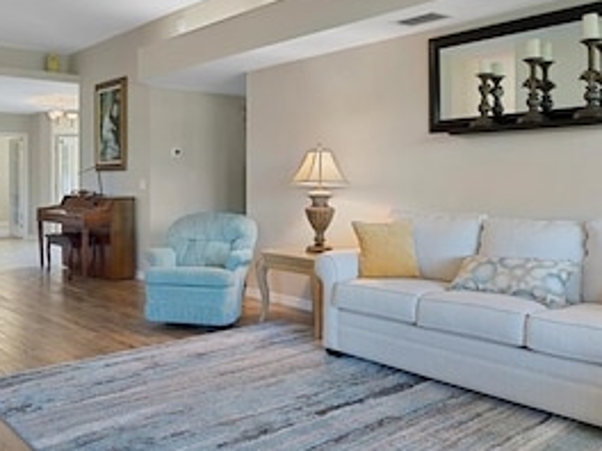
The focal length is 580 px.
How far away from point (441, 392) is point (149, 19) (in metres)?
5.01

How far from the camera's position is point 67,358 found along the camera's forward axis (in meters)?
3.61

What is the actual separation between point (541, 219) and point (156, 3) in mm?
4148

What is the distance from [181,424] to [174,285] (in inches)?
70.0

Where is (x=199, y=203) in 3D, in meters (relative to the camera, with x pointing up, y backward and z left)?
(0.27, -6.76, 1.24)

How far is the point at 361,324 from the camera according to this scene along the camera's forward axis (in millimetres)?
3676

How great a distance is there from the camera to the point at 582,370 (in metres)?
2.83

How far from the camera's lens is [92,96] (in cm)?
726

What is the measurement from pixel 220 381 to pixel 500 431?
56.6 inches

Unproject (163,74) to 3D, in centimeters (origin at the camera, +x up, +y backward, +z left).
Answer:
(151, -555, 140)

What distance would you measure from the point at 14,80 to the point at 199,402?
19.9ft

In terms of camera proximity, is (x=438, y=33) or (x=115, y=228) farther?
(x=115, y=228)

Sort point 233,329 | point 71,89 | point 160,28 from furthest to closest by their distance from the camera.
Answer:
point 71,89, point 160,28, point 233,329

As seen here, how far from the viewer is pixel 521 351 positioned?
3002 mm

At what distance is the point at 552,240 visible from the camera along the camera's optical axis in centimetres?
343

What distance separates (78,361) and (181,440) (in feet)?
4.42

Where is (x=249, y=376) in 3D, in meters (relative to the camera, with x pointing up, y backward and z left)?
(-0.86, -3.37, 0.32)

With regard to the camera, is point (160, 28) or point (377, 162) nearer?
point (377, 162)

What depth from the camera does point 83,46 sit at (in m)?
7.30

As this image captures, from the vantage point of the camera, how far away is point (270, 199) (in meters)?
5.60

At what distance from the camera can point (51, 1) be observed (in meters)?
5.35

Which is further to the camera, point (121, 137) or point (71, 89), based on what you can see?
point (71, 89)

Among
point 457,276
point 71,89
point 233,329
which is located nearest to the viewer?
point 457,276
